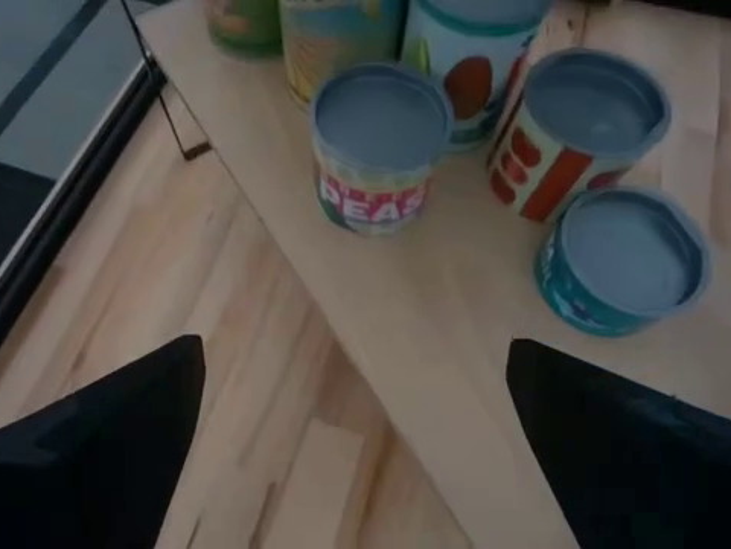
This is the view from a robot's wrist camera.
Measured in the wrist cam image, the cans located at x=379, y=145's vertical distance from the end effector's aim line is 0.037 m up.
For the fingertips to be even with the cans located at x=379, y=145, the arm must advance 0.121 m.
Relative to the gripper, the cans located at x=379, y=145 is on the right.
